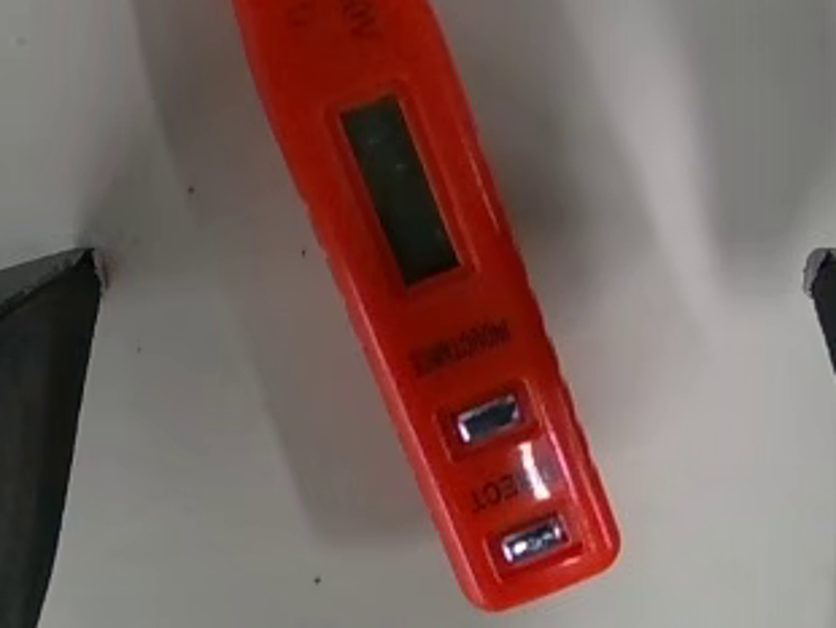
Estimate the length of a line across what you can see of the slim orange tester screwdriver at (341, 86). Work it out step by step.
Real size ≈ 1.6 cm
Edges: (267, 115), (445, 46)
Apparent size = √((445 − 267)² + (115 − 46)²) = 191 px
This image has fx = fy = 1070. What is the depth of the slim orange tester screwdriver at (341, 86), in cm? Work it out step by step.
Distance from the camera = focal length × real size ÷ apparent size = 1070 × 1.6 ÷ 191 = 9.0 cm
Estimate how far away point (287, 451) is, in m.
0.105
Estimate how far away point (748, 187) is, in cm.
10.8
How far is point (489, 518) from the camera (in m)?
0.101
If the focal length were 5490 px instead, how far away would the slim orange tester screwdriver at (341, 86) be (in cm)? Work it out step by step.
Distance from the camera = focal length × real size ÷ apparent size = 5490 × 1.6 ÷ 191 = 46.0 cm
